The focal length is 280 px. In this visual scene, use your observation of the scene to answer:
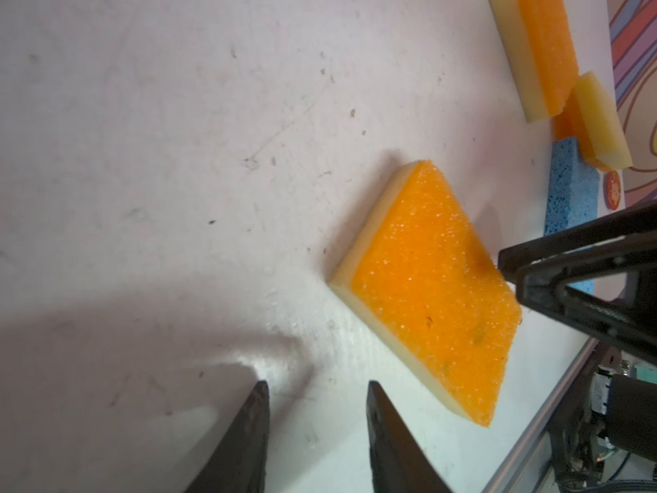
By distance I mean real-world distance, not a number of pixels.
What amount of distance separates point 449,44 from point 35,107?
196 millimetres

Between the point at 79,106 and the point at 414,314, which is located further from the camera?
the point at 414,314

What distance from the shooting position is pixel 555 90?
21.5cm

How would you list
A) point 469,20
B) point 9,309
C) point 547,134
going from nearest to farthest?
point 9,309, point 469,20, point 547,134

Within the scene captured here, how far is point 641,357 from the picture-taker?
0.110m

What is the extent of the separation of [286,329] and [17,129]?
9.1 centimetres

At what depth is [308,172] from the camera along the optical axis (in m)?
0.110

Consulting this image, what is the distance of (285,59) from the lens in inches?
4.09

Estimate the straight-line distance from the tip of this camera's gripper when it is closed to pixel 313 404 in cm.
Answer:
1.9

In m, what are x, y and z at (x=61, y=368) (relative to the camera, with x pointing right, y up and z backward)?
(-0.068, -0.029, -0.067)

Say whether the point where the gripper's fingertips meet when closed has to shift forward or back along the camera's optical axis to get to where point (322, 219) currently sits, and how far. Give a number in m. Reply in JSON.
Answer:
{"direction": "forward", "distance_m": 0.019}

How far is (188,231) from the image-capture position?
8.4cm

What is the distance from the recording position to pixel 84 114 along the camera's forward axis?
0.070m

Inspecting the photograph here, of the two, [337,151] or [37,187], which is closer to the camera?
[37,187]

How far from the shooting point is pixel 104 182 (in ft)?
0.237

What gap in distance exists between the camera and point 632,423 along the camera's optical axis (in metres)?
0.252

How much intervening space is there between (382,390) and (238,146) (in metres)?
0.089

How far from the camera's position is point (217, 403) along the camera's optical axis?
89 millimetres

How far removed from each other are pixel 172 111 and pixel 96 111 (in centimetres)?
1.9

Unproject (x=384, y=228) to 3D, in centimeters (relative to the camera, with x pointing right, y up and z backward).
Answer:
(2.2, 0.7, -11.2)

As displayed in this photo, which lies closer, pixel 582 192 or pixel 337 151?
pixel 337 151

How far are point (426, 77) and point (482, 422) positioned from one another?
0.564 ft

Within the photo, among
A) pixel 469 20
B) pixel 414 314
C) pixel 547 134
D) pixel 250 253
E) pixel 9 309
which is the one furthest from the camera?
pixel 547 134

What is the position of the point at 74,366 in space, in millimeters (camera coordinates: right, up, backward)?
(-66, -29, -69)

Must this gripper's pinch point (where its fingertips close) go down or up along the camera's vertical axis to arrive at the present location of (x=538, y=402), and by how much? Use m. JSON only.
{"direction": "down", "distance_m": 0.070}

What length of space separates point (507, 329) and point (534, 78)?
0.585ft

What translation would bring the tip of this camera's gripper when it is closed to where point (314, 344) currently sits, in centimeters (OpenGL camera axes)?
(-0.1, 1.3, -1.7)
